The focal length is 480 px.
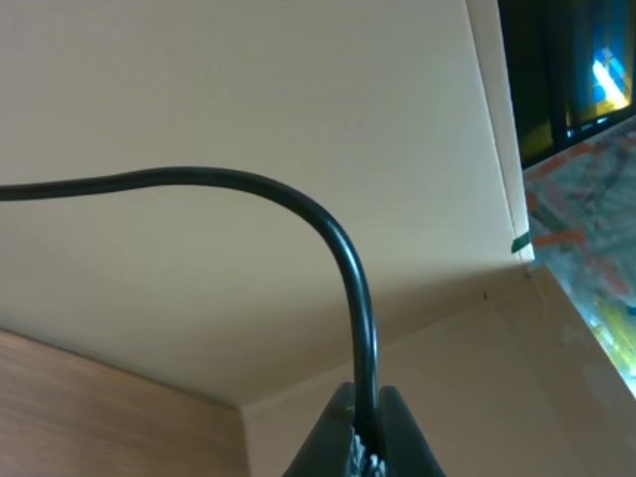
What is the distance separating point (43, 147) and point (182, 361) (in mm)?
521

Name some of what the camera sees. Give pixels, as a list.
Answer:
- round black cable (342, 267)

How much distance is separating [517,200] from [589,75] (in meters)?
1.888

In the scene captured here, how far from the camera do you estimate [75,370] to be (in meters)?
0.801

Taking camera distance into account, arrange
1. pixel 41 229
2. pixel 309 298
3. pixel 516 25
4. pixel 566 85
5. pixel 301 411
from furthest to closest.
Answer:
1. pixel 566 85
2. pixel 516 25
3. pixel 301 411
4. pixel 309 298
5. pixel 41 229

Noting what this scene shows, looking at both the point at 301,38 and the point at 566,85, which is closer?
the point at 301,38

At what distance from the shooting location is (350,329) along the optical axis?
0.984m

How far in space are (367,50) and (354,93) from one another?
53 mm

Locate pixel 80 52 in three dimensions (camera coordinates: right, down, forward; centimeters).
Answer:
(-21.4, -16.9, 45.6)

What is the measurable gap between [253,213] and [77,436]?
43.4 cm

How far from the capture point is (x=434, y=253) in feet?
2.735

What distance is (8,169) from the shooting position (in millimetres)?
536

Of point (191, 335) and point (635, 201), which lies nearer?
point (191, 335)

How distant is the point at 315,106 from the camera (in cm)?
55.0

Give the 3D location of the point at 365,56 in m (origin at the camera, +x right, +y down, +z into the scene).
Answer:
(0.052, -0.198, 0.514)

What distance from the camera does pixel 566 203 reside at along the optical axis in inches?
95.81

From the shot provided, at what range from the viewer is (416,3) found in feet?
1.570

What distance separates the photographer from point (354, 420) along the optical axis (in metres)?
0.078
